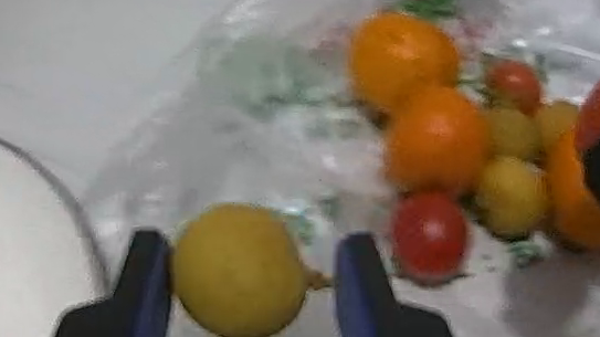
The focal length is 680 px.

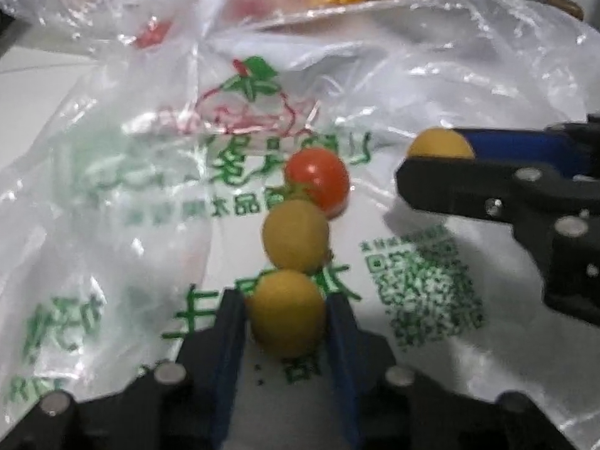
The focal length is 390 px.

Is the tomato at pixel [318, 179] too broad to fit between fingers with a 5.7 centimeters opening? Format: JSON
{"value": false}
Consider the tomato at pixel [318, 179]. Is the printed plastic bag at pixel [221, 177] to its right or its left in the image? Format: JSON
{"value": "left"}
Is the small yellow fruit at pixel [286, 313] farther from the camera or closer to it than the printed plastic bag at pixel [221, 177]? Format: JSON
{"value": "closer"}
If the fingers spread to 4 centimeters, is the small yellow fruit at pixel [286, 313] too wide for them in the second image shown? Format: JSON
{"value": false}
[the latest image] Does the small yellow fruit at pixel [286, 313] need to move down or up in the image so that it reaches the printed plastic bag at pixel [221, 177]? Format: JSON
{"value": "up"}
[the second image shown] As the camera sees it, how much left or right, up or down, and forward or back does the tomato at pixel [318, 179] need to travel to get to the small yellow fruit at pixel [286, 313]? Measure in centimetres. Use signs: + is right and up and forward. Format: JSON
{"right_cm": -1.3, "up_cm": -4.1, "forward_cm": -3.7}
